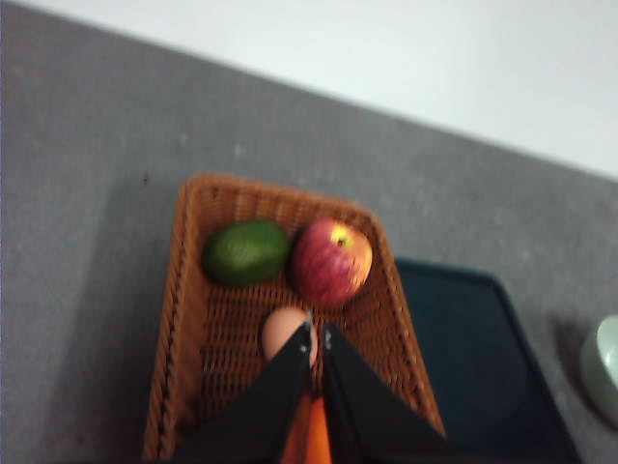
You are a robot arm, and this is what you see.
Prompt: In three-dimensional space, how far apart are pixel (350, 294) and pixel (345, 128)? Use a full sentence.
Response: A straight line from pixel (350, 294) to pixel (345, 128) would be 35.5 cm long.

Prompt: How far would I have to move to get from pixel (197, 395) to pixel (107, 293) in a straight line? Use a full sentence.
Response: distance from pixel (197, 395) to pixel (107, 293) is roughly 11.5 cm

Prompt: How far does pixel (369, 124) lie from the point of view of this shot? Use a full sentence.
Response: Pixel (369, 124) sits 70.2 cm from the camera.

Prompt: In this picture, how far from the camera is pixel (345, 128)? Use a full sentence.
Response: In this image, the depth of pixel (345, 128) is roughly 66.7 cm.

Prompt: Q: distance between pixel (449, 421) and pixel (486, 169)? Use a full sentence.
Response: The 3D distance between pixel (449, 421) and pixel (486, 169) comes to 47.8 cm.

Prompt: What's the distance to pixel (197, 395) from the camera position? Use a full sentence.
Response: The camera is separated from pixel (197, 395) by 31.6 cm.

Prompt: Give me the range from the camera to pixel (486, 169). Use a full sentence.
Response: The distance from the camera to pixel (486, 169) is 74.8 cm.

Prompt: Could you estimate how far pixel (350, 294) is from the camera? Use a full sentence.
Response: Along the camera's viewing axis, pixel (350, 294) is 38.3 cm out.

